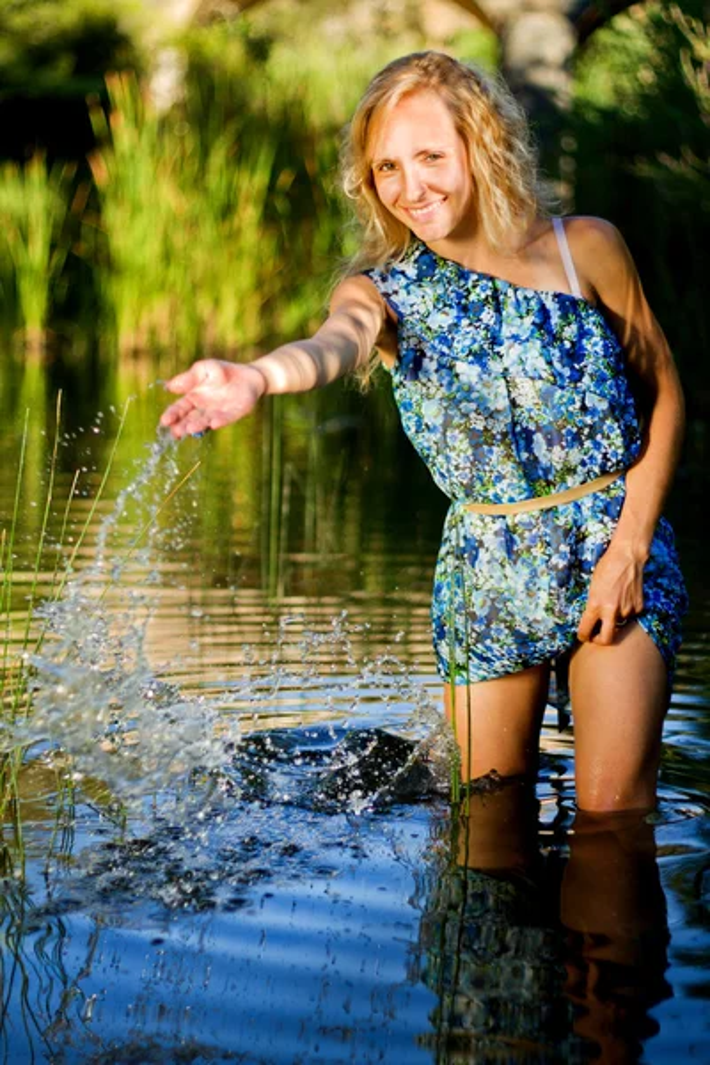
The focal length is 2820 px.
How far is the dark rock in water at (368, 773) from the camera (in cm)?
610.4
